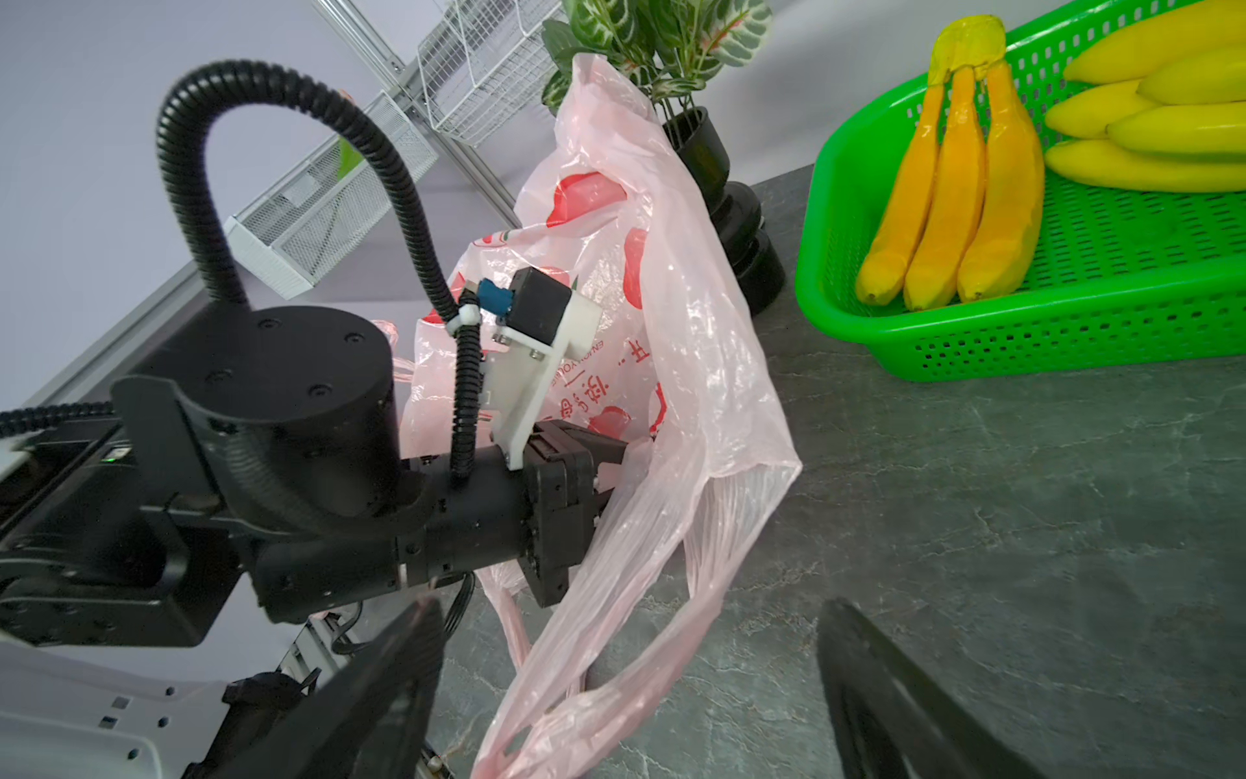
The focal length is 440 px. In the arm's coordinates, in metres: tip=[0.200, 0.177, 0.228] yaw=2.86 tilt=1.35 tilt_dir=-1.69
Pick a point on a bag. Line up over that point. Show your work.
Bag: pixel (695, 323)
Going straight down, the gripper lands at: (887, 777)
Offset right in the image ≈ 0.023 m (as if seen from straight overhead; perspective puts the point's pixel left of the landing spot)
Offset up in the image ≈ 0.098 m
Image right, in the arm's axes = (cos(yaw), sin(yaw)) = (cos(2.86), sin(2.86)) = (-0.961, 0.278)
Image up, in the arm's axes = (-sin(yaw), cos(yaw)) = (-0.278, -0.961)
Move = offset right × image right + offset up × image up = 0.023 × (-0.961, 0.278) + 0.098 × (-0.278, -0.961) = (-0.049, -0.088) m
Goal = tip + move = (0.200, 0.177) + (-0.049, -0.088) = (0.151, 0.089) m
Length of the move = √((-0.049)² + (-0.088)²) = 0.101 m
Already lined up (within 0.02 m)? 0.101 ≥ 0.02, so no
